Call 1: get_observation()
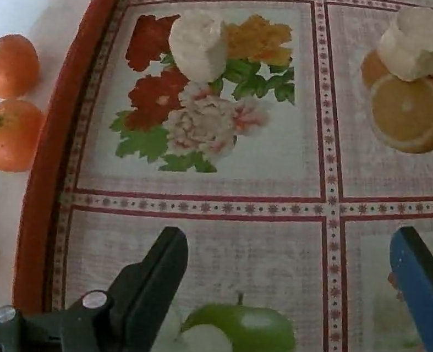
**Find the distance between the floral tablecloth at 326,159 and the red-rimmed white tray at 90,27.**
13.1cm

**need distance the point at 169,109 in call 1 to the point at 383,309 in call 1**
12.9cm

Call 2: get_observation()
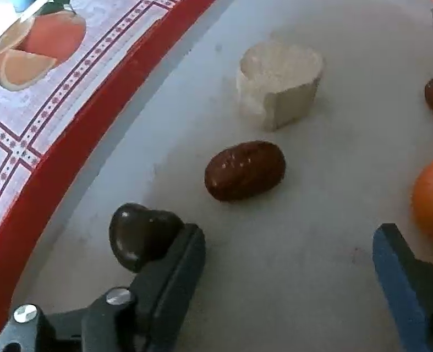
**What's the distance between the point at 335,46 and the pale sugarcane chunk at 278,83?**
6.8cm

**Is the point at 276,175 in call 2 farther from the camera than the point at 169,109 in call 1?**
no

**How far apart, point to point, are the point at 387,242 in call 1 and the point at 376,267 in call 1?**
1.2cm

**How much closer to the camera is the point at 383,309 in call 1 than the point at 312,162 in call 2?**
2.3cm

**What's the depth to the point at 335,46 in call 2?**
16.7cm

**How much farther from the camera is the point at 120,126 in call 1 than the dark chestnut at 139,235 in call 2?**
4.4cm

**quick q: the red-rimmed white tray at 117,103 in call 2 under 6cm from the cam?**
no

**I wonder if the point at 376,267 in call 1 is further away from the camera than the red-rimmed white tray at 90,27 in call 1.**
no

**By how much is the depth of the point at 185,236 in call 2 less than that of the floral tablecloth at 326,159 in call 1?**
2.9cm

